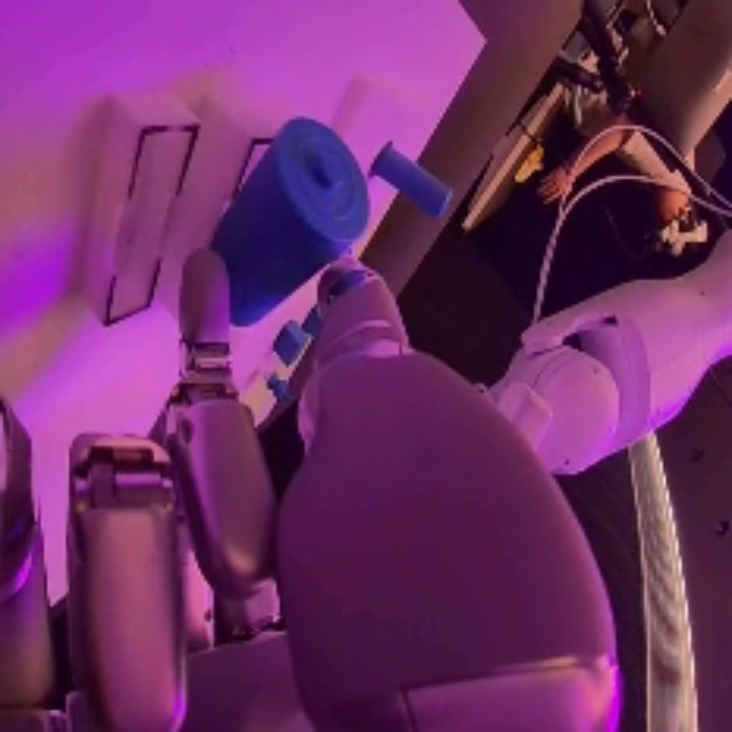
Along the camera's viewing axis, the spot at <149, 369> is 169 mm out.
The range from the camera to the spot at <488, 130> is 485 mm.
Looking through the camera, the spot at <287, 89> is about 131 mm away.
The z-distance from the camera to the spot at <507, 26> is 293 mm.
